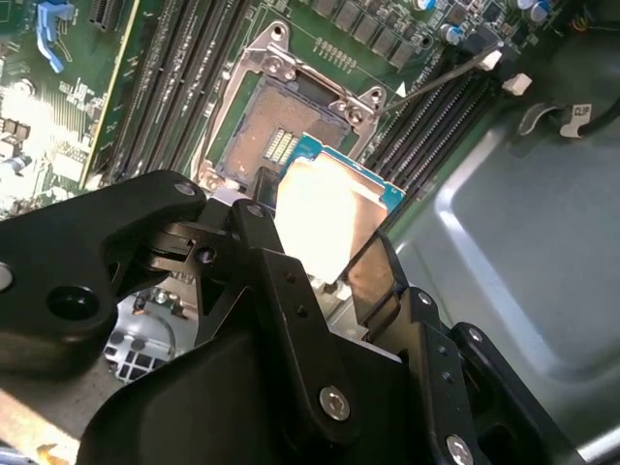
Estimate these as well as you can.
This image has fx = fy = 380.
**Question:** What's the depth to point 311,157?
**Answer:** 5.2in

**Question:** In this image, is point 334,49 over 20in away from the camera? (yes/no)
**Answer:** no

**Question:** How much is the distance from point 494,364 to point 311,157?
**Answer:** 3.3in

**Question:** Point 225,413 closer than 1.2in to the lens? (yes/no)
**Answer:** no

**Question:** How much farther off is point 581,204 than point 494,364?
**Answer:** 1.6in

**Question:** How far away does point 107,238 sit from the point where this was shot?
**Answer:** 2.9in

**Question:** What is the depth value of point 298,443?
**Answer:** 2.3in

